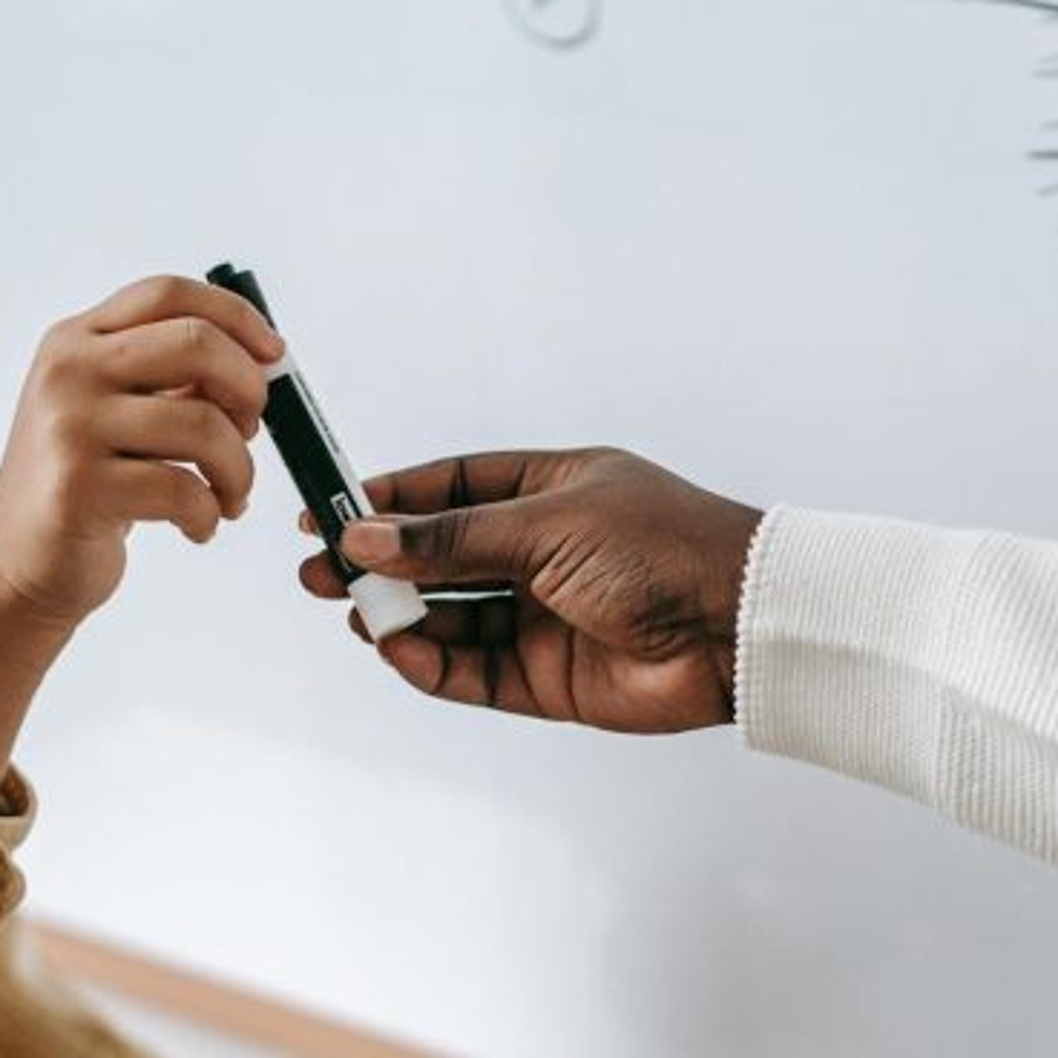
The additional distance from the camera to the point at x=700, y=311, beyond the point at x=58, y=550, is 0.2 m.
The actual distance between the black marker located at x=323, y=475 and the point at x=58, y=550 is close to 0.1 m.
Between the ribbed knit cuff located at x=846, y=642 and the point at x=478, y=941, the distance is 0.5 m.
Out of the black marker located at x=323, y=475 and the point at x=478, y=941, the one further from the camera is the point at x=478, y=941.
